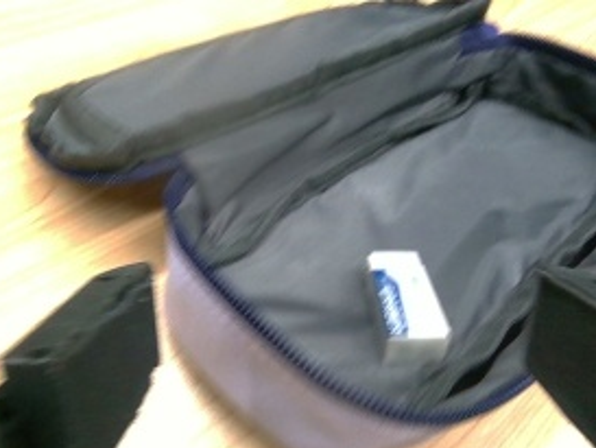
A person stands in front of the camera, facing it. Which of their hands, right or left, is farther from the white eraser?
Right
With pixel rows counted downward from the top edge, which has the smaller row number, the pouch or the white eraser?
The pouch
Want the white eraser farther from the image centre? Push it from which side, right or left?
Left
